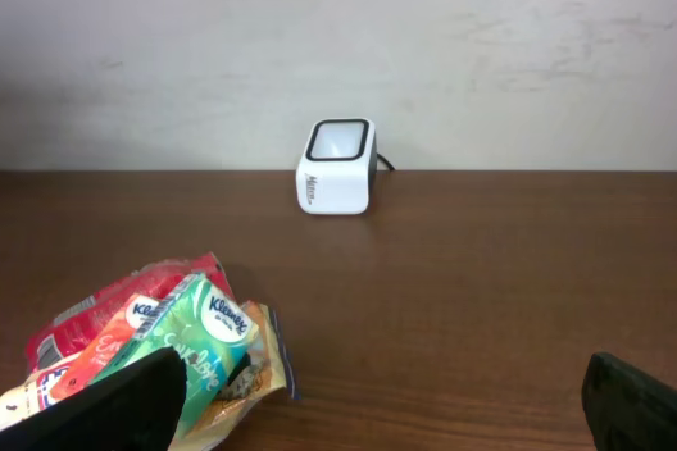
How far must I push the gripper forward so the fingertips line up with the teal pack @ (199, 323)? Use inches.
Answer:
4.6 in ahead.
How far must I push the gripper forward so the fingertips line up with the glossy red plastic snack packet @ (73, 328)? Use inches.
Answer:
6.8 in ahead.
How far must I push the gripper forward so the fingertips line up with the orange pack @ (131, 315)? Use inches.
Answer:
5.5 in ahead.
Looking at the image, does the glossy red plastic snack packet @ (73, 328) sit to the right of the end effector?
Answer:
no
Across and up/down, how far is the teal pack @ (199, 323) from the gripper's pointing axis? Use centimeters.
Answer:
To center the teal pack @ (199, 323) on the tool axis, the gripper moves 10.4 cm left and 8.0 cm down.
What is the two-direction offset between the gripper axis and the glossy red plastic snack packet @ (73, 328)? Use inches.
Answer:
Move 9.1 in left and 5.2 in down.
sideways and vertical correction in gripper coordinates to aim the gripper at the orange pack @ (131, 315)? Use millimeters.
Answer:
The gripper should go 160 mm left and 94 mm down.
